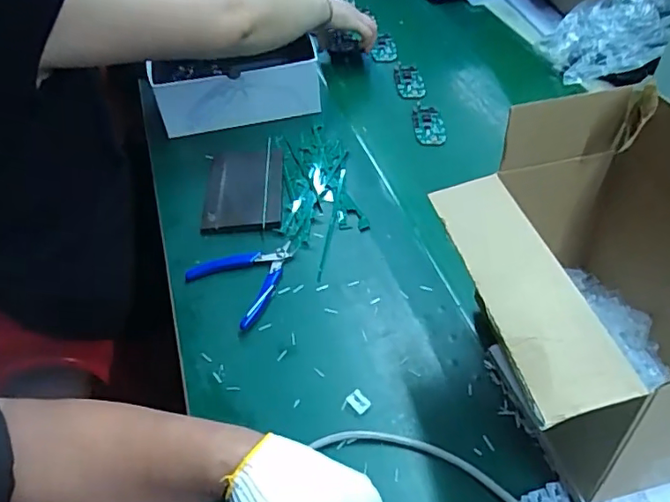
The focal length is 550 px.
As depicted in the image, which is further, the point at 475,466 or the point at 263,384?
the point at 263,384

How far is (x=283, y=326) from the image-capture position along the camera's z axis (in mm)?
578

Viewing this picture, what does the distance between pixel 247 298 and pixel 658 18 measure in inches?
31.08

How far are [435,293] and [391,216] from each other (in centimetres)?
12.9

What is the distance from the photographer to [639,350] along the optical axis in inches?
19.58

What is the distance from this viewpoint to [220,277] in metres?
0.618

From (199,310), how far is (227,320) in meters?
0.034

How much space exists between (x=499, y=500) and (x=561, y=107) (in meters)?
0.329

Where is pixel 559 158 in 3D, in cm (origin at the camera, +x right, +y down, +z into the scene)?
(19.7, -8.1, 48.2)

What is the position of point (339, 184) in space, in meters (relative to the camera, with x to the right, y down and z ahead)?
(0.006, -0.088, 0.721)

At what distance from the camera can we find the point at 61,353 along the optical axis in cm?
93.8

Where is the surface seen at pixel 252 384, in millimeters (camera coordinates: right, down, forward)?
(-81, 131, 537)

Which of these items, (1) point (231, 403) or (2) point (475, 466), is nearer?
(2) point (475, 466)

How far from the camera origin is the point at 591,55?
2.927ft

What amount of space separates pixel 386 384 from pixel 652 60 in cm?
65.5

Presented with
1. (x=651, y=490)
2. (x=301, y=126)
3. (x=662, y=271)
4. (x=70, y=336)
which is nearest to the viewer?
(x=651, y=490)

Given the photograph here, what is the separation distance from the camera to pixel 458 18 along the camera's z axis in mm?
1113

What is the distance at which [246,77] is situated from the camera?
748mm

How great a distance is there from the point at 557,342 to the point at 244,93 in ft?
1.867

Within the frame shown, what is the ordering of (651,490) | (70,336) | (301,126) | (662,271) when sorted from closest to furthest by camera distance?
(651,490) < (662,271) < (301,126) < (70,336)

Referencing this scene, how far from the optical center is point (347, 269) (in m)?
0.628

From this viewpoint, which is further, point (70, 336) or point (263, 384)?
point (70, 336)

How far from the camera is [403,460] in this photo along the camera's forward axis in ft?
1.574
